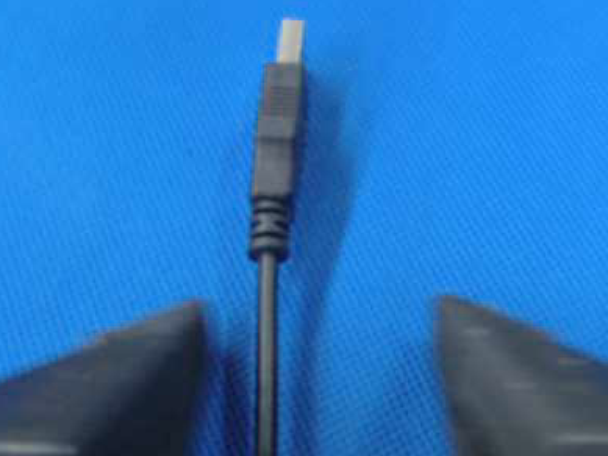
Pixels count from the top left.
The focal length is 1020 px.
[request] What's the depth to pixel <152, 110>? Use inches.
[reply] 7.3 inches
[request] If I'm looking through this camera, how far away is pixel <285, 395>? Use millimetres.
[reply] 162 millimetres
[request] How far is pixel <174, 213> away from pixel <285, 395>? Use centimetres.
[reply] 3.7 centimetres
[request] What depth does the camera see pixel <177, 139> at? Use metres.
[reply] 0.181 metres
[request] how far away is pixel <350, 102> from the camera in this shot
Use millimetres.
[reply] 184 millimetres
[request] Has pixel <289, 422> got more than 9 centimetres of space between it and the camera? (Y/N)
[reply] Y
